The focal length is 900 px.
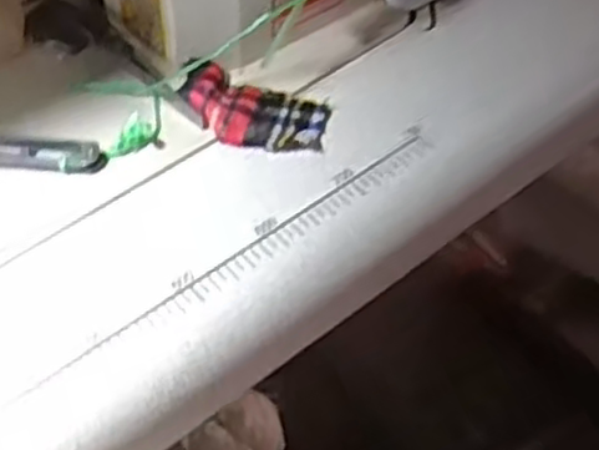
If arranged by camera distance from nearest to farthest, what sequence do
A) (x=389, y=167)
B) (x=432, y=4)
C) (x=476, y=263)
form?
1. (x=389, y=167)
2. (x=432, y=4)
3. (x=476, y=263)

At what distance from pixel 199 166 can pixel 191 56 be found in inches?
2.67

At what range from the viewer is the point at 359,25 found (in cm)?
52.1

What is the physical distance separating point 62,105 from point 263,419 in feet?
0.746

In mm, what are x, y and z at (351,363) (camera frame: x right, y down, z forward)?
(62, 166, 1098)

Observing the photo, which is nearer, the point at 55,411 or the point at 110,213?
the point at 55,411

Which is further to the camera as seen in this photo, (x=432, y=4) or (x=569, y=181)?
(x=569, y=181)

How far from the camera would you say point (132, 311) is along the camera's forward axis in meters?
0.396

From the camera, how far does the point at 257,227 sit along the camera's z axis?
0.426 metres

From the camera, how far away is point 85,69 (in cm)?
49.4

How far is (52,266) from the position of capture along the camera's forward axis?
41.5cm

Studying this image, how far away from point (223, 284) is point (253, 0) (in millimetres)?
160

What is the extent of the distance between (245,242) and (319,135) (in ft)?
0.251

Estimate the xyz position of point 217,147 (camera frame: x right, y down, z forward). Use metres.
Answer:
(-0.042, -0.039, 0.455)

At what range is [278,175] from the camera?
446 millimetres

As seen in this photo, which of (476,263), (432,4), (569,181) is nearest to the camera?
(432,4)

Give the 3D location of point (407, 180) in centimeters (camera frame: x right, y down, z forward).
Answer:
(5.3, -2.2, 45.2)

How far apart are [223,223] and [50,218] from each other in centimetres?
8.5

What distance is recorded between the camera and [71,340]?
389mm

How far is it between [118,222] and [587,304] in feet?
2.421

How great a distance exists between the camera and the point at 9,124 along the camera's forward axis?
1.528ft

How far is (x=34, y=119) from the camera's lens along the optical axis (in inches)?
18.43

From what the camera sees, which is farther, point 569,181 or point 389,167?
point 569,181
